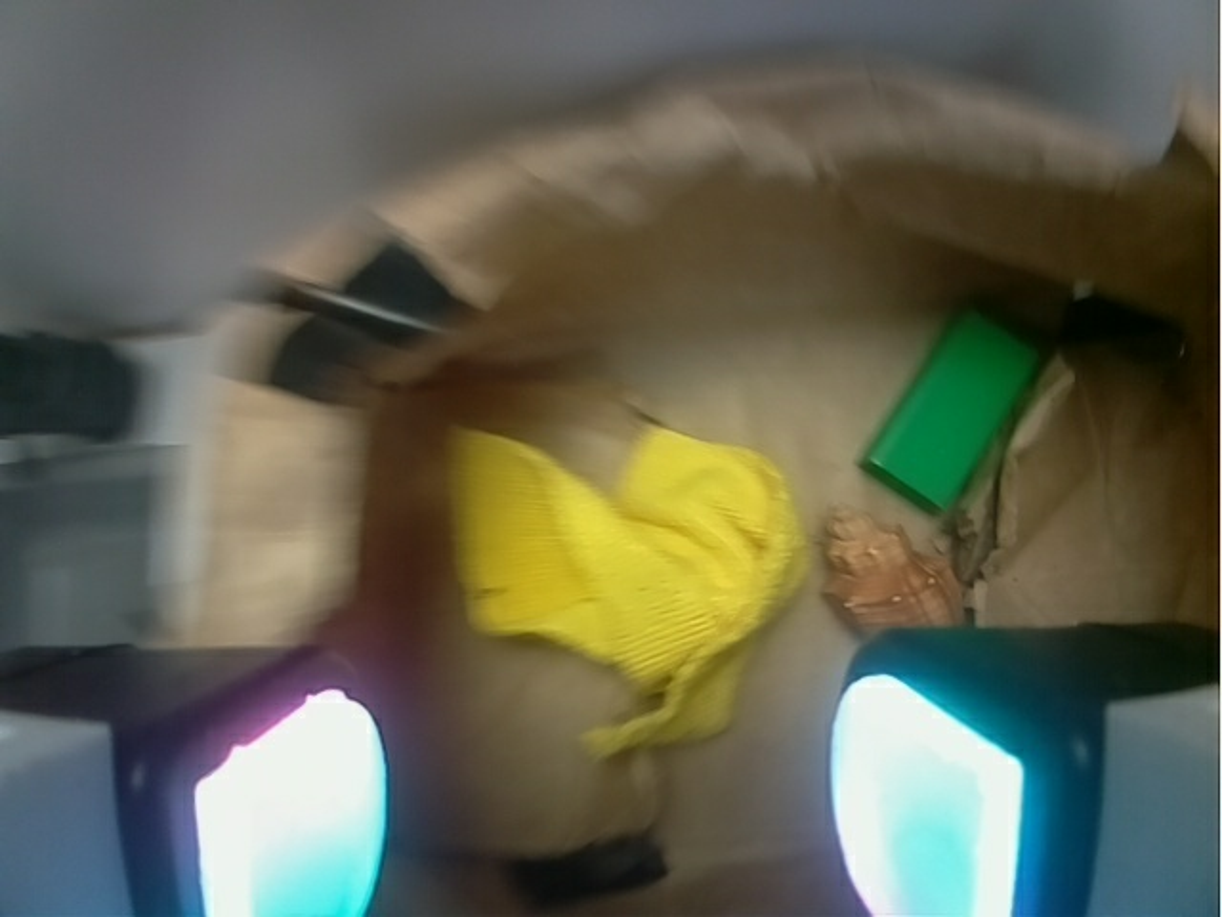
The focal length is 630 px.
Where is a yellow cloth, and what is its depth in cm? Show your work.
Pixel: (655, 581)
Edge pixels: (466, 593), (792, 590)
Apparent size = √((792 - 466)² + (593 - 590)²) = 326 px
Real size ≈ 9.2 cm
Depth = focal length × real size / apparent size = 630 × 9.2 / 326 = 17.8 cm
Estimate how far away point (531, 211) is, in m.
0.119
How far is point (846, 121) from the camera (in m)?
0.123
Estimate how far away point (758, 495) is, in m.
0.176
